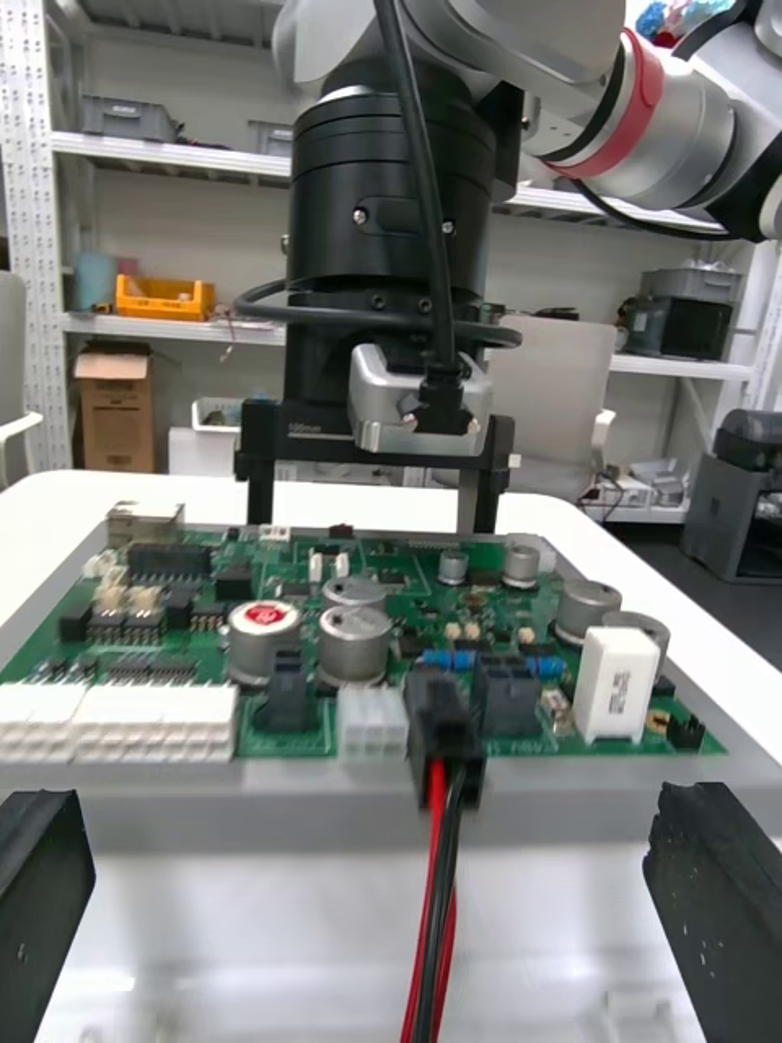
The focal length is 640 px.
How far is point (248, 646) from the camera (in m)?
0.162
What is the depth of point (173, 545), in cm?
23.1
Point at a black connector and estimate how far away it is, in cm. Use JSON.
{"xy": [439, 714], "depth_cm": 13.8}
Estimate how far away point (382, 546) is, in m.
0.266
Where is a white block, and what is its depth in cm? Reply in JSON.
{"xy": [615, 686], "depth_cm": 14.9}
